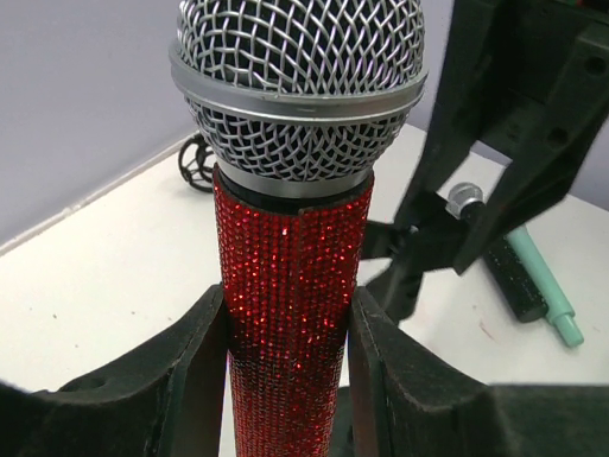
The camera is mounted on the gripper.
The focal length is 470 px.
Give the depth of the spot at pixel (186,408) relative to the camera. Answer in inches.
The camera is 3.4 inches from the spot at pixel (186,408).

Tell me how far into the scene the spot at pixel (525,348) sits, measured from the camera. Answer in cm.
I'd estimate 54.8 centimetres.

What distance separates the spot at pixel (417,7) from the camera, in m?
About 0.088 metres.

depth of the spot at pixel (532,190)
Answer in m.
Depth: 0.227 metres.

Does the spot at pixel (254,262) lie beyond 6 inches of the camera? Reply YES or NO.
NO

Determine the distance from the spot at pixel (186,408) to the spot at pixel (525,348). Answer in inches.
Looks like 21.9 inches.

